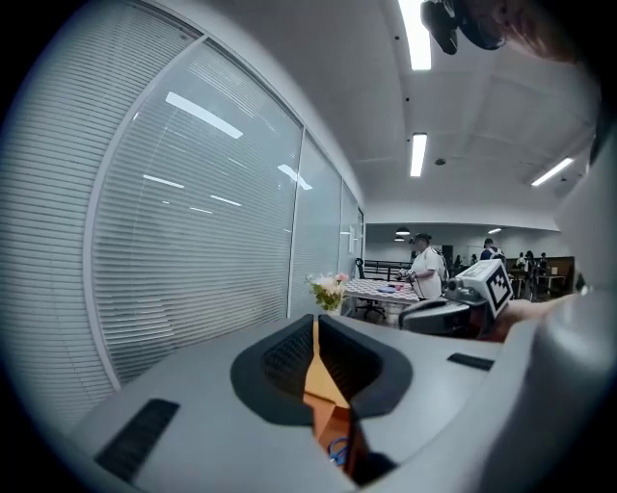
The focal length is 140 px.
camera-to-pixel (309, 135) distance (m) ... 1.28
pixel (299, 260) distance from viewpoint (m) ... 1.21
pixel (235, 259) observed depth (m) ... 0.72
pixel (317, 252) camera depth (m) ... 1.48
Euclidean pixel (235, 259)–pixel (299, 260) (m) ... 0.58
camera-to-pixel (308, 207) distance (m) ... 1.30
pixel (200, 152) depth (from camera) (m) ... 0.50
